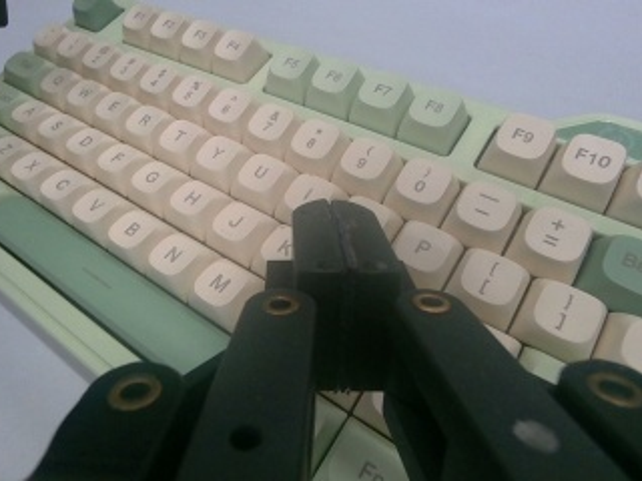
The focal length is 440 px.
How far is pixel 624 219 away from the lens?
0.12m

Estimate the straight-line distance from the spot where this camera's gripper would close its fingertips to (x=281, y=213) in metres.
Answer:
0.03

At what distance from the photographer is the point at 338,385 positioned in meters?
0.08

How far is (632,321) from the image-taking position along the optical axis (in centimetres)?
10.4

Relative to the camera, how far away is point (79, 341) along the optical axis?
12.4 cm

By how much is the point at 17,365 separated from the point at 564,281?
0.560 feet

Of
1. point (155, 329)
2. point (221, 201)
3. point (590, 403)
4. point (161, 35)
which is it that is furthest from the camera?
point (161, 35)

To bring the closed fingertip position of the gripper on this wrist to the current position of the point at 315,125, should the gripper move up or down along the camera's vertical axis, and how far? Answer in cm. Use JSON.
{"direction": "up", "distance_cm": 4.5}

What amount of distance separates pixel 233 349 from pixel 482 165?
0.10m

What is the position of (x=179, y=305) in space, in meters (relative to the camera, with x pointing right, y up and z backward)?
(-0.040, -0.019, -0.122)

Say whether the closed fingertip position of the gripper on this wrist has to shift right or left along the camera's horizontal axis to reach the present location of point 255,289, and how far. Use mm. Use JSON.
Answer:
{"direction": "left", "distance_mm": 21}

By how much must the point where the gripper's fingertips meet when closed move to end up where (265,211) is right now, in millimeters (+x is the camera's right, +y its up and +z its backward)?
(-21, 16, -27)

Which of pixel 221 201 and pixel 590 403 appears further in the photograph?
pixel 221 201

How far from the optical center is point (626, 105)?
188 mm

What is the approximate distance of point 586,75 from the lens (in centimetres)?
20.1

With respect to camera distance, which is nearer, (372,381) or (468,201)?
(372,381)

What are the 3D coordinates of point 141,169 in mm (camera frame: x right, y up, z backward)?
(-62, 25, -147)

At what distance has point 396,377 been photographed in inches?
3.02

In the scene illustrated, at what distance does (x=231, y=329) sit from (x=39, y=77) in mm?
154

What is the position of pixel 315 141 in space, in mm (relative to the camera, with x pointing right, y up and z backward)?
(-2, 32, -141)

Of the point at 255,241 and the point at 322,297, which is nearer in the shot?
the point at 322,297

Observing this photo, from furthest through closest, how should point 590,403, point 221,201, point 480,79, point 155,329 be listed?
point 480,79 → point 221,201 → point 155,329 → point 590,403

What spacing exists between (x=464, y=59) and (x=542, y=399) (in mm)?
198

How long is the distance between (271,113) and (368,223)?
0.07m

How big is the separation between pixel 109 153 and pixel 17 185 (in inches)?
1.48

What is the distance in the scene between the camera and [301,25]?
245mm

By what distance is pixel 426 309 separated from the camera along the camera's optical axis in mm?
72
